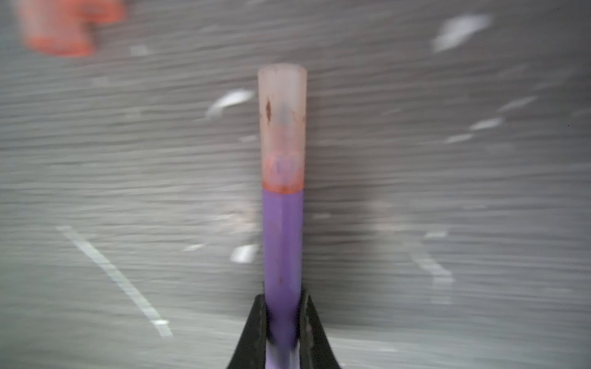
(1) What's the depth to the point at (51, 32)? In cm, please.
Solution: 6.9
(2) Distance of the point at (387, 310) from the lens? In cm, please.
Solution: 9.2
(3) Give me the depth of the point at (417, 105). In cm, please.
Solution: 6.9
